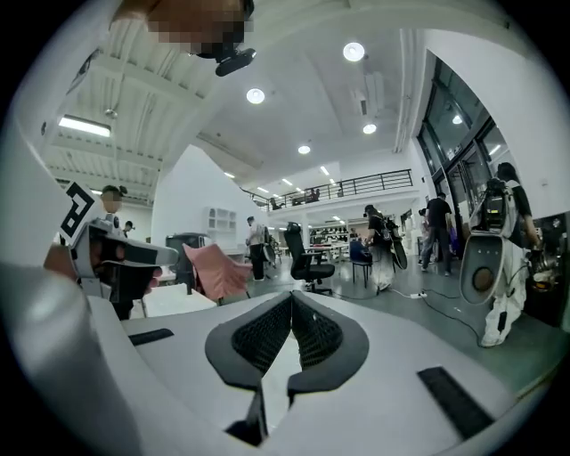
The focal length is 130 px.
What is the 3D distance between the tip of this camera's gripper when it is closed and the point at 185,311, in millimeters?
869

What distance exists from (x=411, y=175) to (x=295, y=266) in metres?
5.97

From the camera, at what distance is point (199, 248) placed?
1.19 meters

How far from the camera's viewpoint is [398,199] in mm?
4455

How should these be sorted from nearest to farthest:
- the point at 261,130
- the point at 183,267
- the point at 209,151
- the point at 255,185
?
the point at 183,267 → the point at 261,130 → the point at 209,151 → the point at 255,185

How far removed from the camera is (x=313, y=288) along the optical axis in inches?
69.07

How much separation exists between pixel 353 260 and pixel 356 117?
493.1 cm

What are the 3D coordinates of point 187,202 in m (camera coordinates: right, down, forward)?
(-2.431, -0.578, 2.642)

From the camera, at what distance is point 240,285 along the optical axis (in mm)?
1533

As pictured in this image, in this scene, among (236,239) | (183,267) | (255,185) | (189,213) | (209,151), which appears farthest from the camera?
(255,185)

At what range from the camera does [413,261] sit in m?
3.19

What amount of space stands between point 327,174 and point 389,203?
342.1cm

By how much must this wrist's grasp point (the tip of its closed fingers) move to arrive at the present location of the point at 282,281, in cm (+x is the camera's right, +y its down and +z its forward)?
(-19.7, 113.0, 269.4)

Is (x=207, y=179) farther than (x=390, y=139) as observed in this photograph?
No

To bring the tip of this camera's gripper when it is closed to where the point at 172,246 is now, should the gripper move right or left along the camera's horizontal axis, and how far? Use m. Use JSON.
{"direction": "left", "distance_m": 1.933}

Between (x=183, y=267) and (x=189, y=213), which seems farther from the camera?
(x=189, y=213)

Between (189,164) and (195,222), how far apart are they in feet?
4.90

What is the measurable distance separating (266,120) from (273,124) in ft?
1.07

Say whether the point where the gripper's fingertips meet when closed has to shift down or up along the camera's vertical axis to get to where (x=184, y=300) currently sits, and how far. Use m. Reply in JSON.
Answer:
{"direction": "down", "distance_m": 0.449}

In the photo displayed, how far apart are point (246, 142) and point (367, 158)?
5.65 meters

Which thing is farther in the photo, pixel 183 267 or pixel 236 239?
pixel 236 239

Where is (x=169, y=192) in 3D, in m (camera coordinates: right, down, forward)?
(-2.537, -0.718, 2.176)

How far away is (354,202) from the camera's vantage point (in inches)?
211.69

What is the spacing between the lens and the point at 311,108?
3.87 meters

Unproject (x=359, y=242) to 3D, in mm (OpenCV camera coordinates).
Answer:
(1322, 300, 2485)

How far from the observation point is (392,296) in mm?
1507

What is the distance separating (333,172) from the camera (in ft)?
21.05
